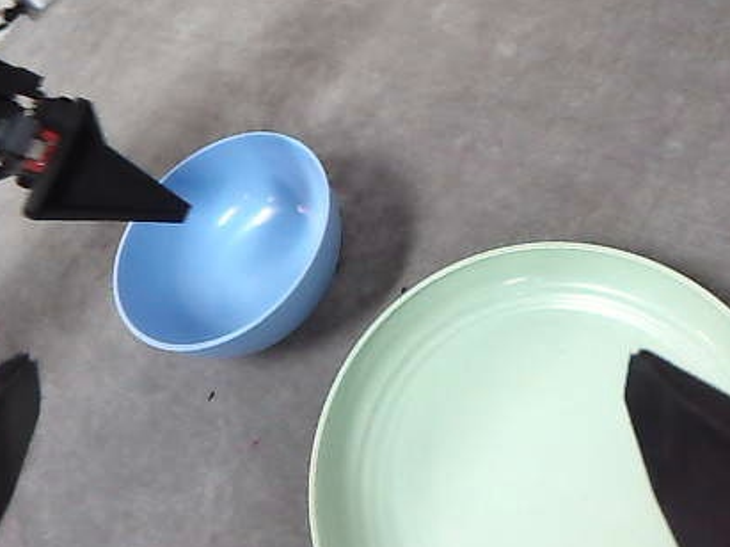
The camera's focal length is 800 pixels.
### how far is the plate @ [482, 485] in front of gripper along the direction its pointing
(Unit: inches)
6.7 inches

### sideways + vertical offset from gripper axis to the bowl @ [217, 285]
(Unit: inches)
left 2.6 inches and down 5.8 inches

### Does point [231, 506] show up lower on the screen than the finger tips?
yes

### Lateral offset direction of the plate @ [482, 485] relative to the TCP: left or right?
right

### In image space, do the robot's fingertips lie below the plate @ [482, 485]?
no

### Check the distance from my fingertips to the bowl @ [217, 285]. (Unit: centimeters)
34.7 centimeters

